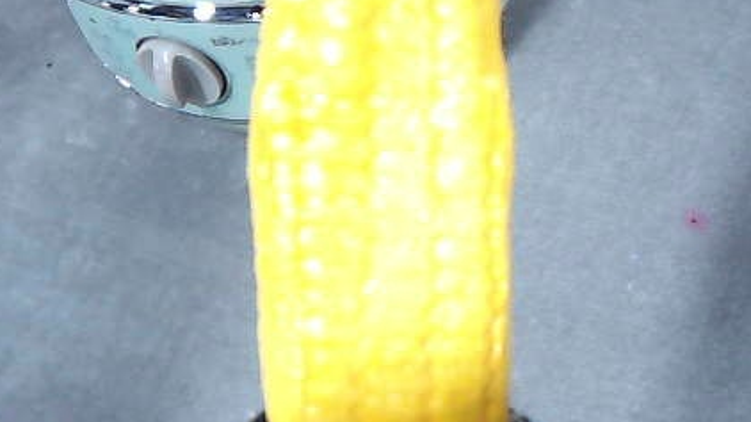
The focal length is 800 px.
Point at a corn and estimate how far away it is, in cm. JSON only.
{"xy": [379, 146], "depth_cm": 10.2}
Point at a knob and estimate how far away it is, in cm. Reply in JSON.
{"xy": [185, 75], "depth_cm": 35.0}
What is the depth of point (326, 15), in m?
0.10
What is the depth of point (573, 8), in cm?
43.3
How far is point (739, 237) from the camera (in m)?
0.37
